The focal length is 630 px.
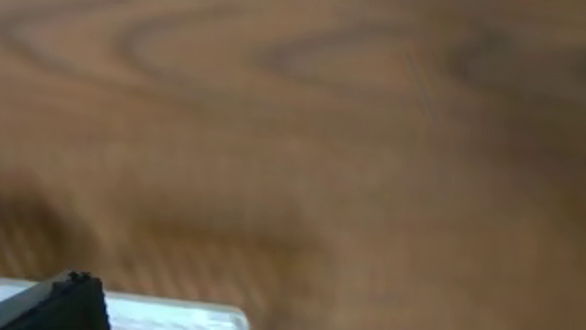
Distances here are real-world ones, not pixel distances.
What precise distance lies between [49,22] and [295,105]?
0.196 m

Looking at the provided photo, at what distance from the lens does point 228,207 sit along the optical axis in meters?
0.422

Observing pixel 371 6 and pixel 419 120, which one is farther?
pixel 371 6

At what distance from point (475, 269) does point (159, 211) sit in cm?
20.6

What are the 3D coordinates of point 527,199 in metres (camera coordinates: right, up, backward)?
(0.154, -0.023, -0.398)

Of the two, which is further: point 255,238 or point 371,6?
point 371,6

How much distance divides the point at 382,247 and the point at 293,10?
18.7 cm

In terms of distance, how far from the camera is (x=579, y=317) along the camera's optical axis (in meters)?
0.372

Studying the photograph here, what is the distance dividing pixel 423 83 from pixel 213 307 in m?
0.201

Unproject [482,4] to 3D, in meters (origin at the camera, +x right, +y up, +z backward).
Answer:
(0.143, 0.120, -0.447)

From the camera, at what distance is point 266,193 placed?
1.384 ft

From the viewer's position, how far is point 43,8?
0.488m

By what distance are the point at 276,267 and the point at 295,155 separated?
0.074 metres

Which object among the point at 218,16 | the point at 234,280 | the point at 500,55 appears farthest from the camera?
the point at 218,16

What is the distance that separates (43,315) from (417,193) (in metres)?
0.337

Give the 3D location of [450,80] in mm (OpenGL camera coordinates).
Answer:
(112, 60, -431)

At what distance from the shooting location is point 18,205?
44.1 centimetres

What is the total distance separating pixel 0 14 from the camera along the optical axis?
0.490 meters

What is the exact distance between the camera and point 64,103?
46.1 cm

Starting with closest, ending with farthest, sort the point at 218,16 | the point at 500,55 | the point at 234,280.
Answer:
the point at 234,280 < the point at 500,55 < the point at 218,16

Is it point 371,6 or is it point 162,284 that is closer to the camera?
point 162,284

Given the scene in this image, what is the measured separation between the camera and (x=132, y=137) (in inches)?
17.57

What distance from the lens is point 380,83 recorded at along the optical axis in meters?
0.437
